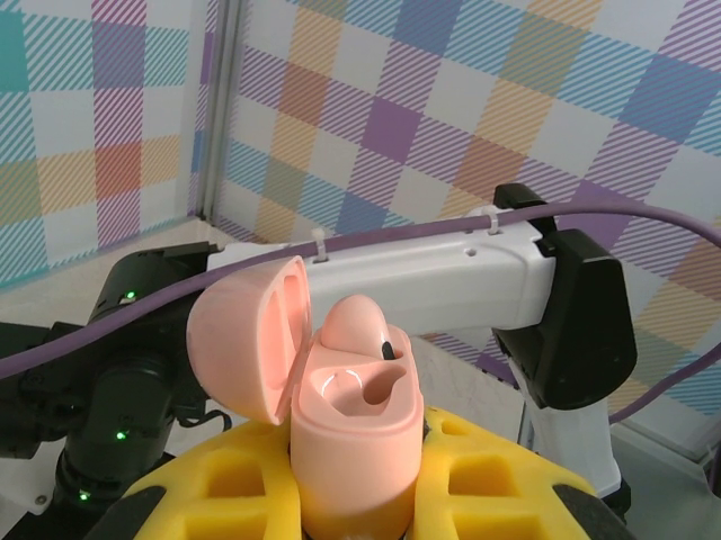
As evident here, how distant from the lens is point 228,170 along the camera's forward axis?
92.3 centimetres

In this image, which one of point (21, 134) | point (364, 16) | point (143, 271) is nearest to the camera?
point (143, 271)

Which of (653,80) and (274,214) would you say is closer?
(653,80)

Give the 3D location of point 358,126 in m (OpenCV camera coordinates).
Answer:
(0.008, -0.253, 0.769)

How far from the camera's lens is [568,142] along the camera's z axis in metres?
0.641

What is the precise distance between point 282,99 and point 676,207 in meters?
0.658

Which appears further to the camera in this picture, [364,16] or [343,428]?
[364,16]

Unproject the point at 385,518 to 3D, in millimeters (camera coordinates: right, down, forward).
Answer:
(5, 35, 63)

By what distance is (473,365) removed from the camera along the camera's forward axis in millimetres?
840

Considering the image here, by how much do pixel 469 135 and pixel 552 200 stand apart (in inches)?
6.47

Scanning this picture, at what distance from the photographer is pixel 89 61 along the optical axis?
600 millimetres

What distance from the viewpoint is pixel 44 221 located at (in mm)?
642

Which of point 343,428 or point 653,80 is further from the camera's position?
point 653,80

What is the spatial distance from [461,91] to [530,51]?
10.8 centimetres

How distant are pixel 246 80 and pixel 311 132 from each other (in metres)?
0.163

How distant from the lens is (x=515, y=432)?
65.5 cm

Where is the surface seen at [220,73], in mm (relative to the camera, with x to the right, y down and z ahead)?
(-246, -363, 807)

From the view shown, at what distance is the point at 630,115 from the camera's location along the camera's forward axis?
59.8 cm

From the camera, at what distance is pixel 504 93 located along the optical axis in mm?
653

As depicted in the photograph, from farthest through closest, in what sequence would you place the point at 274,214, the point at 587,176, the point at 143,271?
the point at 274,214 > the point at 587,176 > the point at 143,271

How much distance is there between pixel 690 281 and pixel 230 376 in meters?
0.769

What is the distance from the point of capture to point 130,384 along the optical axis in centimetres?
19.8

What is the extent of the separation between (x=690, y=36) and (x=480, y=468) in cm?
69.7
